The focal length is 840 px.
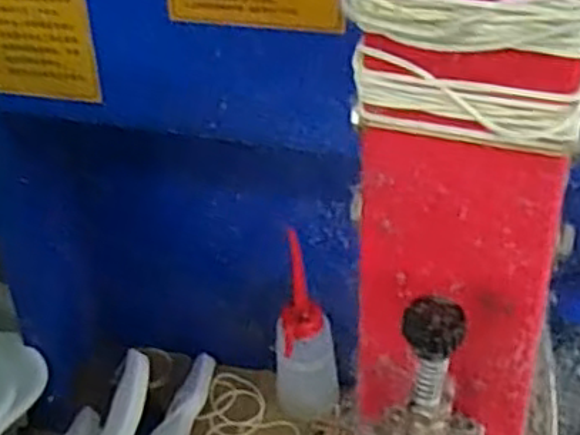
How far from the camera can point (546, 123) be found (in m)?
0.223

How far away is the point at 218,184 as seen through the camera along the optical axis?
0.681 m

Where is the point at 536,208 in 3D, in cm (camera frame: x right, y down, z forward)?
(7.0, -0.3, 24.3)

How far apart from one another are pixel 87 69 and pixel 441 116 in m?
0.315

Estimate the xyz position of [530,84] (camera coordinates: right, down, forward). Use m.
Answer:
(0.065, -0.036, 0.227)

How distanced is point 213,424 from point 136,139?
0.814 feet

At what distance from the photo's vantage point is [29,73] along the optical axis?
1.674 feet

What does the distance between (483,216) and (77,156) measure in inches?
16.76

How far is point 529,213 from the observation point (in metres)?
0.245

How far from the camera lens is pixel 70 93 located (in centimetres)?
50.6

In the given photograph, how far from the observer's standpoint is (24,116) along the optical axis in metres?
0.565

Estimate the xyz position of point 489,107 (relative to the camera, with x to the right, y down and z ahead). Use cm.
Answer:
(5.3, -3.0, 22.7)

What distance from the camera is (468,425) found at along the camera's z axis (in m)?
0.293

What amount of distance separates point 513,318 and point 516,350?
1.3 cm

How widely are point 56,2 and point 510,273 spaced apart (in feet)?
1.085

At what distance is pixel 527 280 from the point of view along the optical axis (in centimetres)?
25.7

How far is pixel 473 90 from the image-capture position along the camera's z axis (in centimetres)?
22.8
